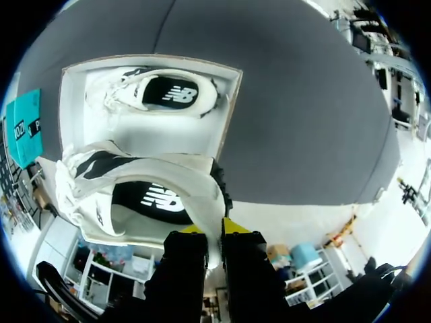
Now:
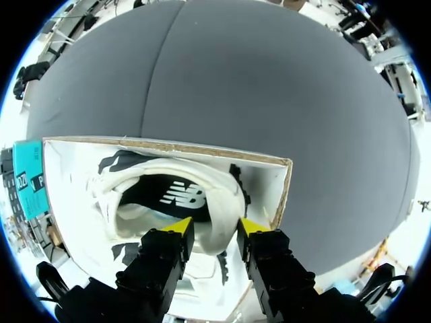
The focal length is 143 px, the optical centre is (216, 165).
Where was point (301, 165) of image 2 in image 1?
[261, 92]
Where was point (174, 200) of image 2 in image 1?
[171, 97]
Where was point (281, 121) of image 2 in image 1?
[249, 61]
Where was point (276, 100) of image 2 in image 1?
[248, 49]
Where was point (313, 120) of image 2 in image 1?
[275, 66]
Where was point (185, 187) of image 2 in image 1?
[180, 89]
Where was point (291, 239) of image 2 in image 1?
[252, 149]
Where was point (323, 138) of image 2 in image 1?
[282, 79]
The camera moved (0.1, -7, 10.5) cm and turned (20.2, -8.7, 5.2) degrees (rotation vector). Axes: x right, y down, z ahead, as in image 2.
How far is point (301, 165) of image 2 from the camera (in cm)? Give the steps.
Match in image 1: (261, 92)
Lens distortion: too large to triangulate
Depth by eye ~ 19.1 cm
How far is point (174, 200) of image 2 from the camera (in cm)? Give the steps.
Match in image 1: (171, 97)
Lens distortion: too large to triangulate
Depth by eye ~ 16.0 cm
